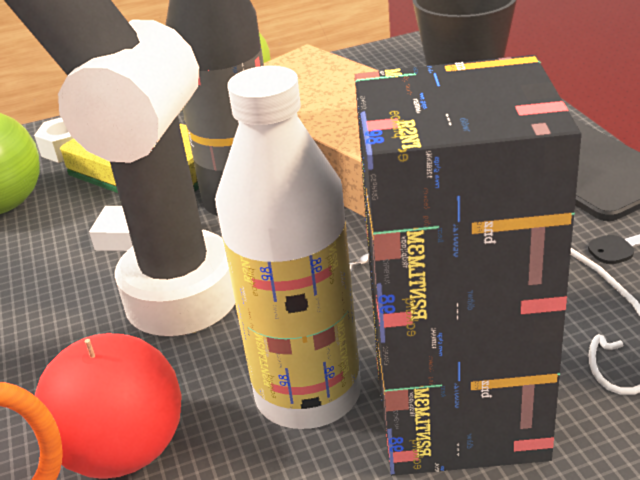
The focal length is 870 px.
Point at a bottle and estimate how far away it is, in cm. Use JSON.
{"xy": [288, 256], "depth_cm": 39.1}
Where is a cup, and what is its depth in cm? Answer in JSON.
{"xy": [463, 30], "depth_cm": 70.0}
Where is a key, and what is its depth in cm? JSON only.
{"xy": [613, 248], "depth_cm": 55.0}
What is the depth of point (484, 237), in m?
0.34
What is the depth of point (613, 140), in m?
0.65
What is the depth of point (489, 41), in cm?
71.1
